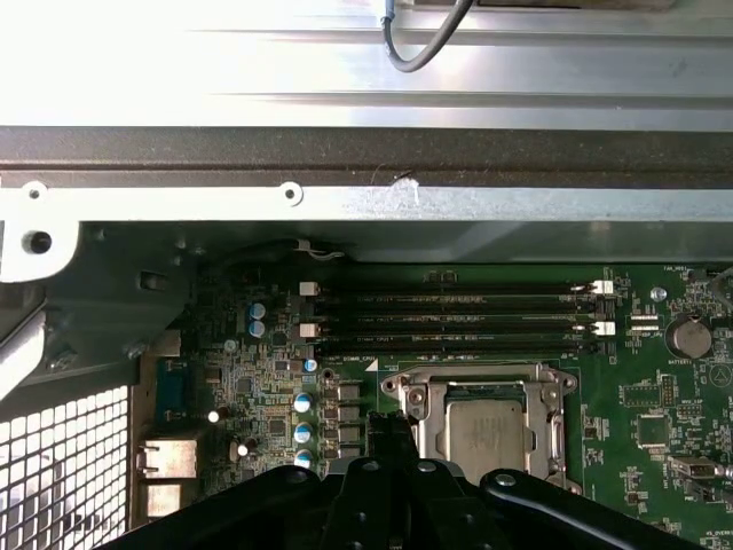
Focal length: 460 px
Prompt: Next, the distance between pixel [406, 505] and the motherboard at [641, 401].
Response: 19.4 cm

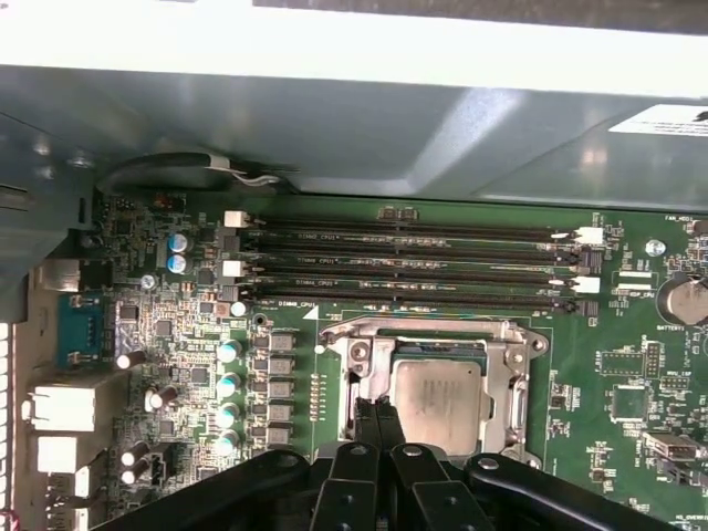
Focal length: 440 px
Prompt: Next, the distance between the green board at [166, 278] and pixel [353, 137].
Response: 11.6 cm

